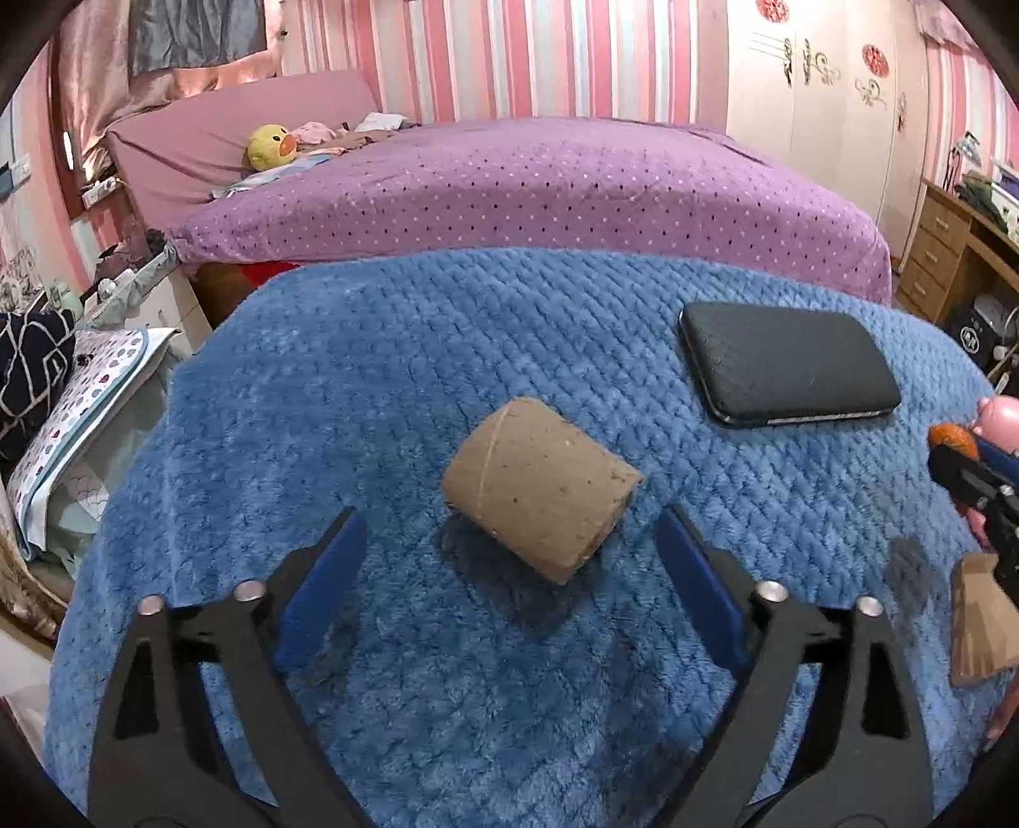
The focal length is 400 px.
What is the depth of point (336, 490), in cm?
15.5
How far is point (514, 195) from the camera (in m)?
0.71
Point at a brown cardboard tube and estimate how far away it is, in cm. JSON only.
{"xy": [542, 491], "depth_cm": 12.0}
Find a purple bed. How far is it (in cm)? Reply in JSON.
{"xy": [542, 192], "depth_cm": 70.0}
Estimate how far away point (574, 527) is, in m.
0.11
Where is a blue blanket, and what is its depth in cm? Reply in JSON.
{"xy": [383, 383], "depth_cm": 19.6}
